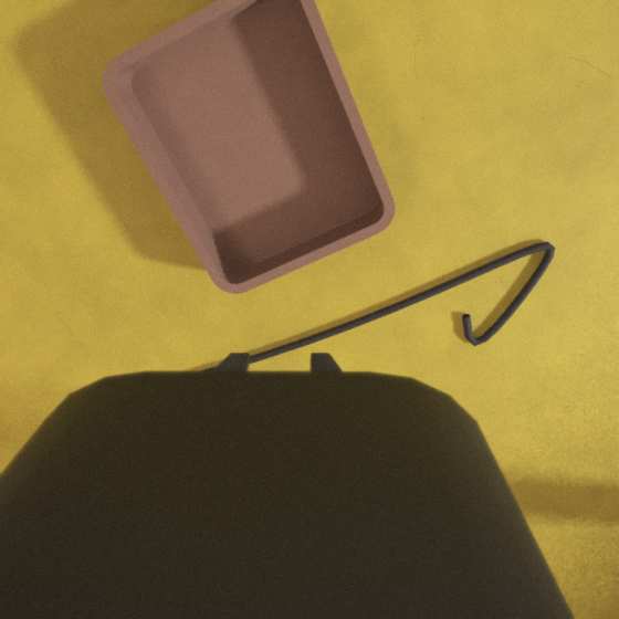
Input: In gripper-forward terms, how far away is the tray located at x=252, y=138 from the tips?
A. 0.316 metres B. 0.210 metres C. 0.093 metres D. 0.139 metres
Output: B. 0.210 metres
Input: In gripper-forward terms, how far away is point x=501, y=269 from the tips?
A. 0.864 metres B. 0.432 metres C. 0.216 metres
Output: C. 0.216 metres
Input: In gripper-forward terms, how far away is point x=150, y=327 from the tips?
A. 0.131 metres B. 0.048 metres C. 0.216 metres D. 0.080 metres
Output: C. 0.216 metres
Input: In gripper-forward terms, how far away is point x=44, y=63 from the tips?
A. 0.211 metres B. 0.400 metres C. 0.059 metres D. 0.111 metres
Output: A. 0.211 metres
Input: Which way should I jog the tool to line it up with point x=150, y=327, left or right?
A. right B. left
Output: B. left
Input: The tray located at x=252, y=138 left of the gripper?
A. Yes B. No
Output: A. Yes
